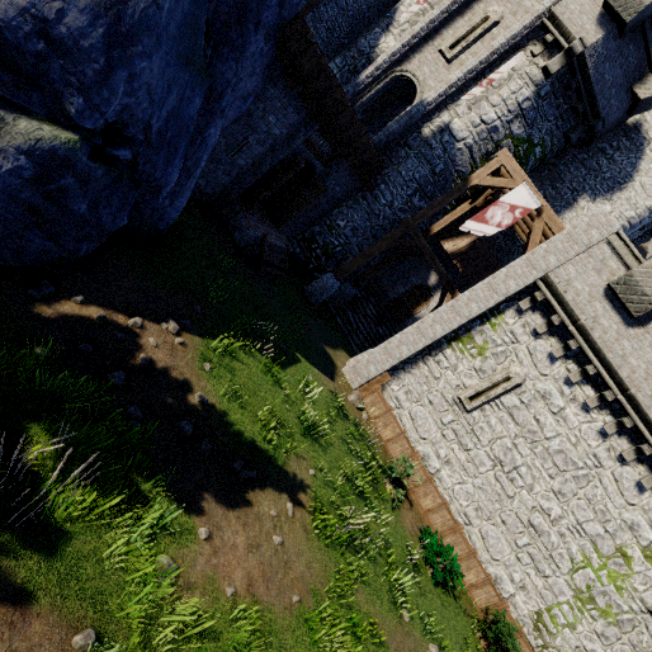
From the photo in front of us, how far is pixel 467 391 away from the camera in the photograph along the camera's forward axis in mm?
15107

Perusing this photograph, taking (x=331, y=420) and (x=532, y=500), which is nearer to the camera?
(x=331, y=420)

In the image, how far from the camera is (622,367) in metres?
13.0

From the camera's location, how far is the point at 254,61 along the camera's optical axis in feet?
32.0

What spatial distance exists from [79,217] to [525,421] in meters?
14.6

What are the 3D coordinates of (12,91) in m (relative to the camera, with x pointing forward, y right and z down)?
(5.43, -4.03, -3.01)

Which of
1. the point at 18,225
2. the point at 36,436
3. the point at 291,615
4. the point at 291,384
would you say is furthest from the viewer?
the point at 291,384

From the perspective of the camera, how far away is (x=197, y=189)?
13.6m

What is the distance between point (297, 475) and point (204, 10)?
9.41m

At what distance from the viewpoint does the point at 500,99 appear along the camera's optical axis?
1704 cm

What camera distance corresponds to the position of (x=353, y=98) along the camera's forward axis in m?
19.2

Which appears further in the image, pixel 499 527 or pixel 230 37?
pixel 499 527

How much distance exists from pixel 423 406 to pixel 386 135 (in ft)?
39.1

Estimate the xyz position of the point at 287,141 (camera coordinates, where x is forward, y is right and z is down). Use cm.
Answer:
(1369, -126, -612)

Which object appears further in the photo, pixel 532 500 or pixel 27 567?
pixel 532 500

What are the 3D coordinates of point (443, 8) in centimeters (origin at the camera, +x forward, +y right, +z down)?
(1745, 502, -1347)

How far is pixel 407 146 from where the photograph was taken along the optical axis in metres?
18.4

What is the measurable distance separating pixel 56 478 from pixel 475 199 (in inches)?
709

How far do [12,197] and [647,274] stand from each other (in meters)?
15.9

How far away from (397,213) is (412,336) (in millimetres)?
6861

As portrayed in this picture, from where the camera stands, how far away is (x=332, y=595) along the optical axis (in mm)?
8540

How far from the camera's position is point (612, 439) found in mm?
13437

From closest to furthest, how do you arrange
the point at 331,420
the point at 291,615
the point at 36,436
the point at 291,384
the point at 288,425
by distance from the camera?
the point at 36,436 → the point at 291,615 → the point at 288,425 → the point at 291,384 → the point at 331,420
